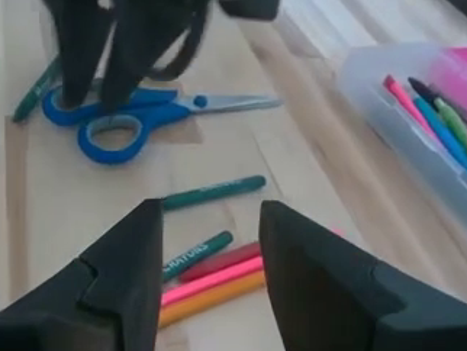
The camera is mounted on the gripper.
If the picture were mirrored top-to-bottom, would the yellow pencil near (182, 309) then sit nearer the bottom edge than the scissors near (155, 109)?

No.

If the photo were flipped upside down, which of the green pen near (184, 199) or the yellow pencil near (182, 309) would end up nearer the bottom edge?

The green pen.

